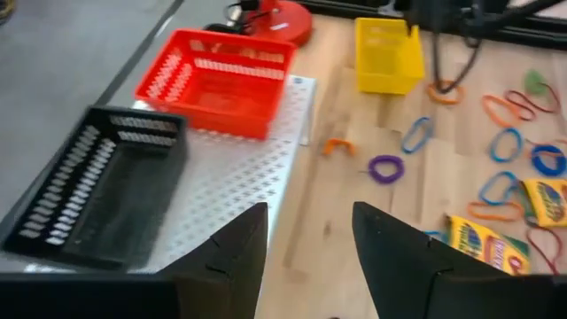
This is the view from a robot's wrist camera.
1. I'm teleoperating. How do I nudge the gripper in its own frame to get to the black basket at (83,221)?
21.6 cm left, 10.0 cm down, 15.3 cm forward.
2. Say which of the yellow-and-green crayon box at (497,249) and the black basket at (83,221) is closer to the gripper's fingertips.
The black basket.
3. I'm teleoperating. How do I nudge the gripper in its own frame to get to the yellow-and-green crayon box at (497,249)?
27.0 cm right, 18.2 cm down, 21.9 cm forward.
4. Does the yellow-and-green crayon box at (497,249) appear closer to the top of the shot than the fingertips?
No.
